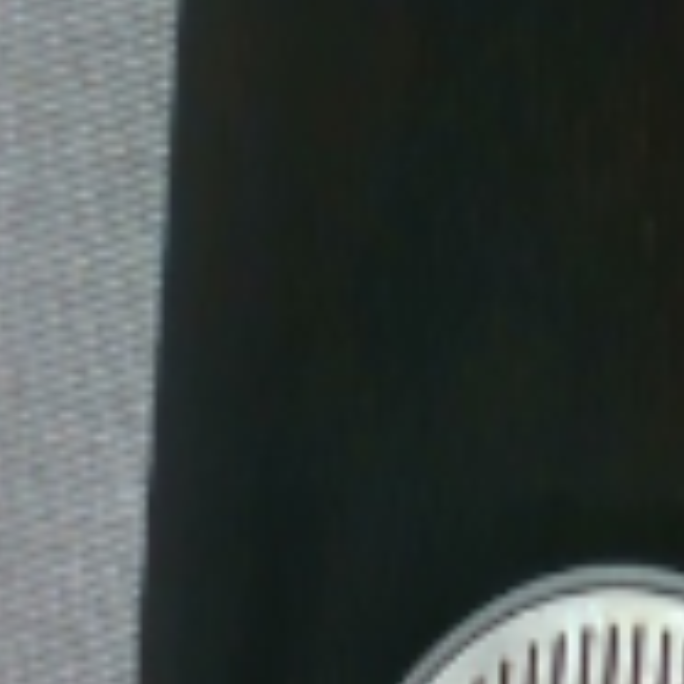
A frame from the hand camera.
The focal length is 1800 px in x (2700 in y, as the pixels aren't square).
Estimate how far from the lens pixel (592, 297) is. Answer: 17 inches.
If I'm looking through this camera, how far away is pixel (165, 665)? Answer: 17 inches.
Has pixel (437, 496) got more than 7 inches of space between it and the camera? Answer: Yes.
